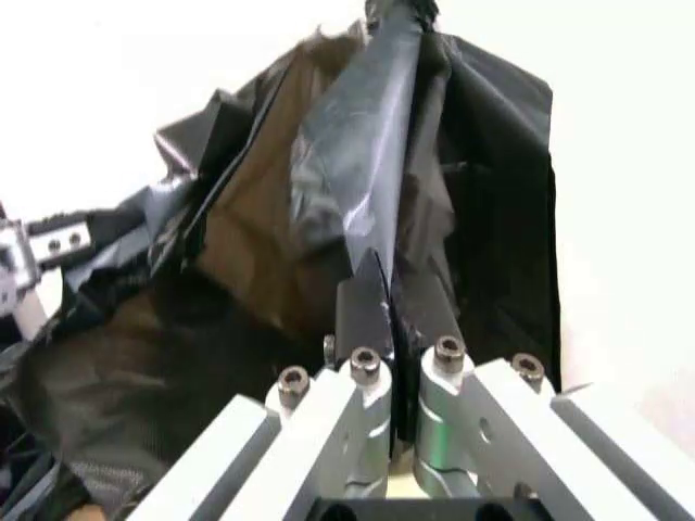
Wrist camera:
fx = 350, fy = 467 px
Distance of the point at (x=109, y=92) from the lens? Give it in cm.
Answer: 53.3cm
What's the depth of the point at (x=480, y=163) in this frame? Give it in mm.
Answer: 351mm
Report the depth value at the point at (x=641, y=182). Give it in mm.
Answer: 385mm
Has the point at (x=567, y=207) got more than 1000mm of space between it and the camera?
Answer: no
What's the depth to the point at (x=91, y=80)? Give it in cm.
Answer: 53.4cm
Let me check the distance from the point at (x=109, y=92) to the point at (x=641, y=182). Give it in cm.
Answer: 71.0cm
